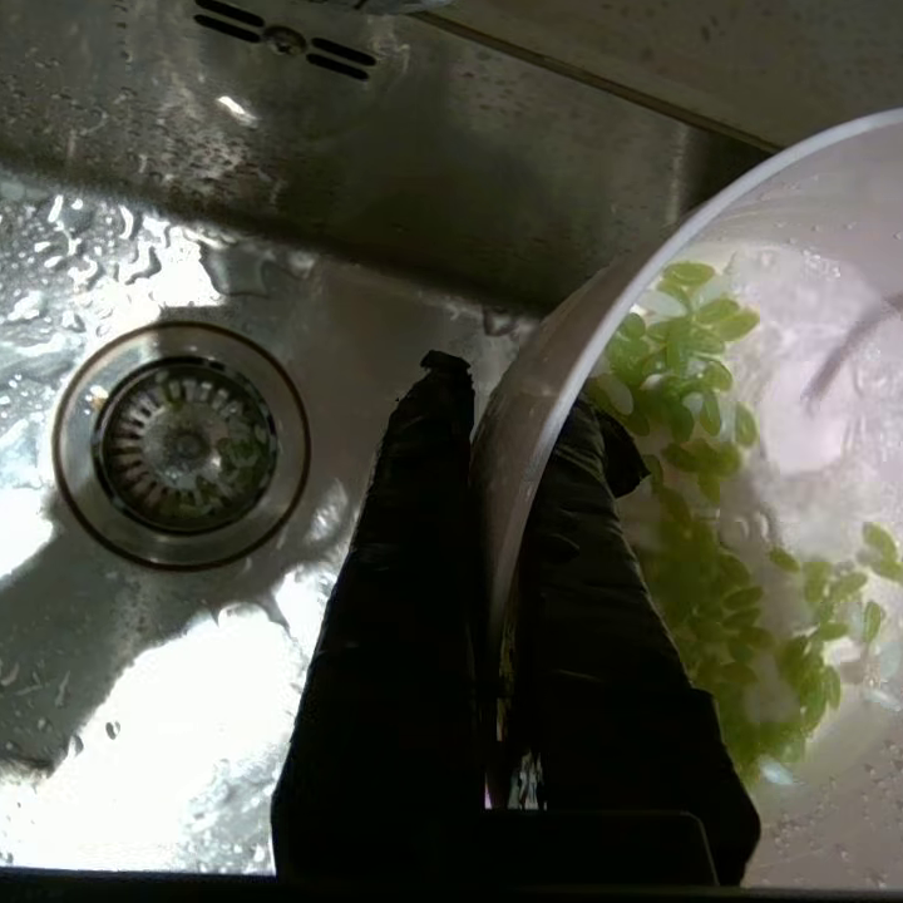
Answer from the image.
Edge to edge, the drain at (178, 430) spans one hundred twenty-two millimetres.
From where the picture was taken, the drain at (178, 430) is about four hundred fourteen millimetres away.
